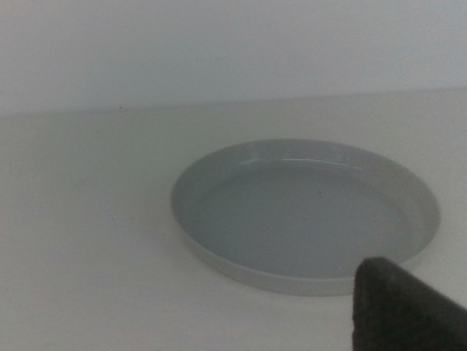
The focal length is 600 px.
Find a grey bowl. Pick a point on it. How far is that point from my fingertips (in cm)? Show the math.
Where the fingertips would meet: pixel (182, 302), depth ≈ 11.9 cm
Grey bowl: pixel (294, 207), depth ≈ 45.3 cm
Ahead = object depth - fingertip depth = 45.3 - 11.9 = 33.4 cm
Right of the fingertips ≈ 9.5 cm
Down from the fingertips ≈ 0.9 cm
Straight-line distance = sqrt(ahead^2 + right^2 + down^2) = sqrt(33.4^2 + 9.5^2 + 0.9^2) = 34.7 cm
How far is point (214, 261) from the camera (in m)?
0.39
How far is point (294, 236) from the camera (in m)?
0.42
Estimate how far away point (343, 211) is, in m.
0.45
